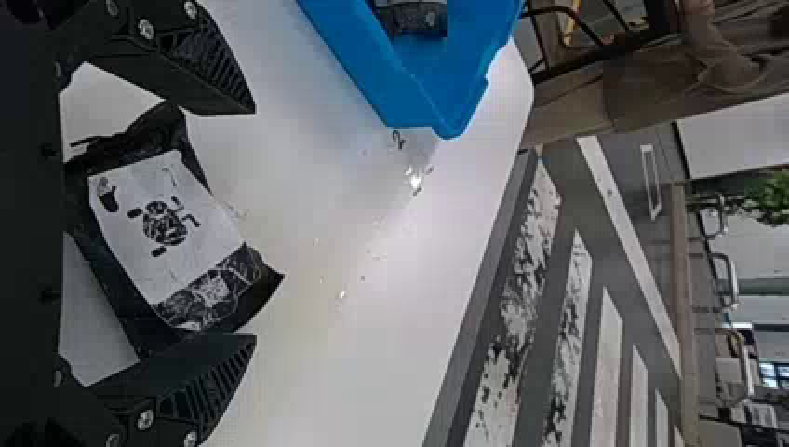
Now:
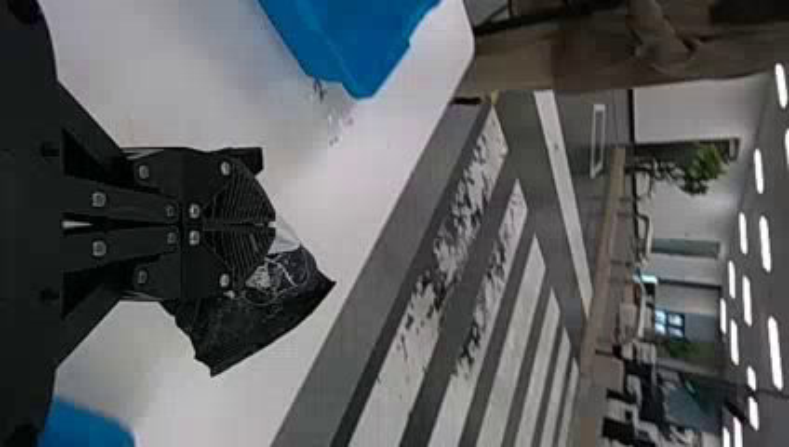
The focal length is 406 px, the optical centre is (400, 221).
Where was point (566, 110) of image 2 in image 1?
[612, 154]
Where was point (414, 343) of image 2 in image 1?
[493, 418]
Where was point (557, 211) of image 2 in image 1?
[623, 259]
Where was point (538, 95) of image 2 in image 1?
[582, 142]
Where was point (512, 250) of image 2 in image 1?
[583, 306]
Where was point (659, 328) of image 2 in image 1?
[770, 383]
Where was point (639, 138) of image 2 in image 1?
[695, 174]
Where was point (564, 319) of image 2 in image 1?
[654, 379]
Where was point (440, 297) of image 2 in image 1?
[514, 363]
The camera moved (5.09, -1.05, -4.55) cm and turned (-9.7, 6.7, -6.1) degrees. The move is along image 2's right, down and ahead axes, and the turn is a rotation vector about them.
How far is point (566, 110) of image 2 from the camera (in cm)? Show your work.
Same point in image 1: (612, 154)
Lens distortion: small
Without the rotation = (612, 154) rotated by (9.7, -6.7, 6.1) degrees = (571, 107)
Shift in x = 571 - 566 = 5 px, too small to triangulate
Estimated depth: about 460.9 cm
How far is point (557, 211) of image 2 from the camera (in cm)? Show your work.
Same point in image 1: (623, 259)
Lens distortion: small
Without the rotation = (623, 259) rotated by (9.7, -6.7, 6.1) degrees = (562, 210)
Shift in x = 562 - 557 = 5 px, too small to triangulate
Estimated depth: about 440.7 cm
